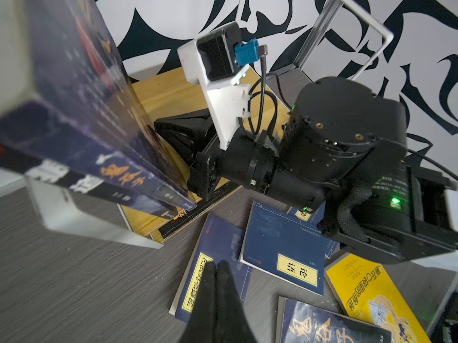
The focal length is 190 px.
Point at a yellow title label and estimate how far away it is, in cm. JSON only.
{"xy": [291, 267], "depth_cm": 40.8}
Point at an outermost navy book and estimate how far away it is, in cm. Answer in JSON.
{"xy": [220, 238], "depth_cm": 41.7}
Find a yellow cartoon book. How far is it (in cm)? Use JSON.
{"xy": [367, 294], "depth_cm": 41.6}
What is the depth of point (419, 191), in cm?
15.6
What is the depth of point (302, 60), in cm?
73.4
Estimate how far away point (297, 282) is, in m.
0.395
